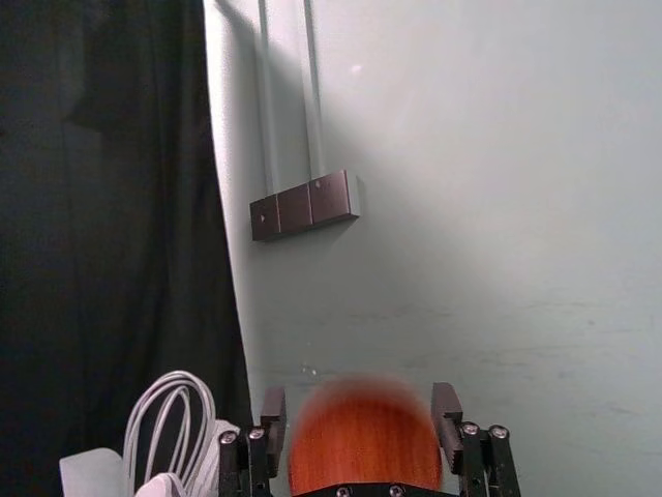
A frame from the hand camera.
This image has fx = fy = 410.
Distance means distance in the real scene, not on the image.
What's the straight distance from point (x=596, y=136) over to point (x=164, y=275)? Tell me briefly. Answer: About 80.5 centimetres apart.
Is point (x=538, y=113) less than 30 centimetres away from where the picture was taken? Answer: no
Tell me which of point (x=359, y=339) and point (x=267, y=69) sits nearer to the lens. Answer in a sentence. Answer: Point (x=359, y=339) is closer.
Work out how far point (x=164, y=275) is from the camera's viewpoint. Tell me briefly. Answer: 85.9 centimetres, roughly.
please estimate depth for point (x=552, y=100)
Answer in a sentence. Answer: It's 58.8 centimetres away.
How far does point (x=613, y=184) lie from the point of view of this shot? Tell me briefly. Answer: Roughly 53.6 centimetres from the viewpoint.
